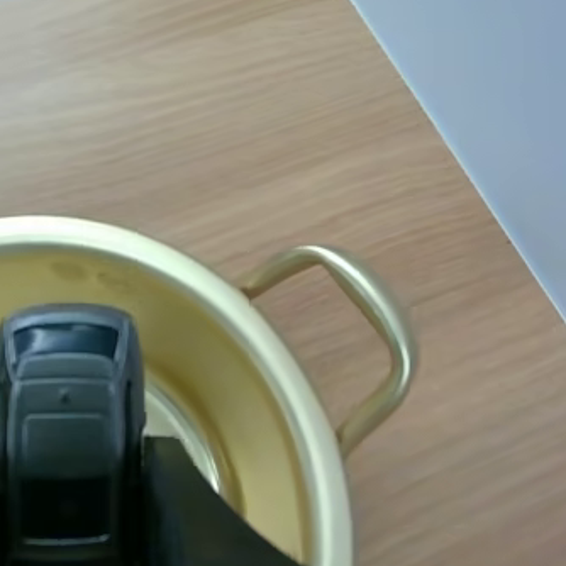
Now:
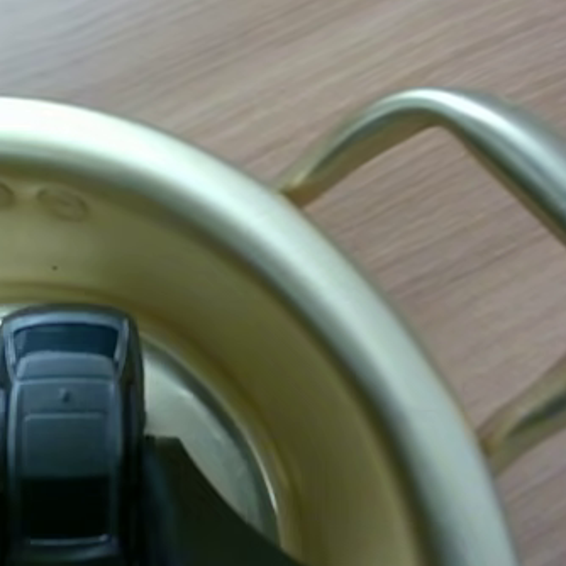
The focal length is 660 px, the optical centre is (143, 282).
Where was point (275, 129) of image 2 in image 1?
[238, 245]
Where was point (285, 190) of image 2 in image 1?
[241, 288]
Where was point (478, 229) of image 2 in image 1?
[366, 324]
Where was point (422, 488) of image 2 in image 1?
[298, 451]
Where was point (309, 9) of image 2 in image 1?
[267, 166]
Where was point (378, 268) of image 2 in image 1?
[299, 344]
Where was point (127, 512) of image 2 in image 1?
on the gripper
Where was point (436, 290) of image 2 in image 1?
[335, 362]
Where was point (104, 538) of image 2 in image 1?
moved
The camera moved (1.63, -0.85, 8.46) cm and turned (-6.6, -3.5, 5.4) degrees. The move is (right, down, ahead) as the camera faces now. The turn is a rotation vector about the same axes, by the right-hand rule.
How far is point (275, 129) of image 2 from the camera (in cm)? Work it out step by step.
In image 1: (238, 245)
Lens distortion: small
Corrected for the turn = (238, 245) rotated by (6.6, 3.5, -5.4) degrees = (274, 156)
Shift in y = 156 - 129 = 27 px
Pixels from centre = 156 - 282 = -126 px
Depth = (focal length * move down - pixels from centre * move ahead) / shift = (660 * (-0.85) - (-126) * 8.46) / 27 = (-561 - (-1065.96)) / 27 = 504.96 / 27 = 18.7 cm
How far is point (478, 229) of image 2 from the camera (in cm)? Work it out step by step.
In image 1: (366, 324)
Lens distortion: small
Corrected for the turn = (366, 324) rotated by (6.6, 3.5, -5.4) degrees = (412, 224)
Shift in x = 412 - 478 = -66 px
Pixels from centre = 412 - 143 = 269 px
Depth = (focal length * move right - pixels from centre * move ahead) / shift = (660 * 1.63 - 269 * 8.46) / (-66) = (1075.8 - 2275.74) / (-66) = -1199.94 / (-66) = 18.2 cm
